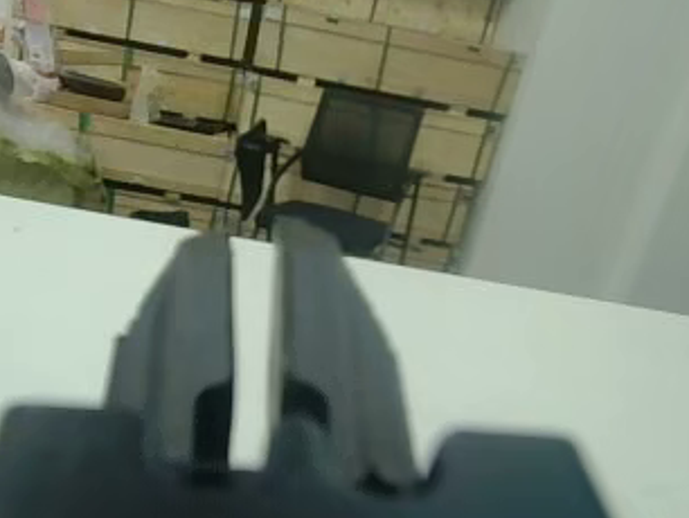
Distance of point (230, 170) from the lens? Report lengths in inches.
121.0 inches
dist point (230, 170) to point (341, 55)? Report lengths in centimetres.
69.9 centimetres
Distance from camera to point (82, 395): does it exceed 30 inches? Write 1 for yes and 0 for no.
0
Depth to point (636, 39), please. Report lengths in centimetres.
256.8 centimetres
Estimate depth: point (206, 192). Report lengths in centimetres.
309.6 centimetres
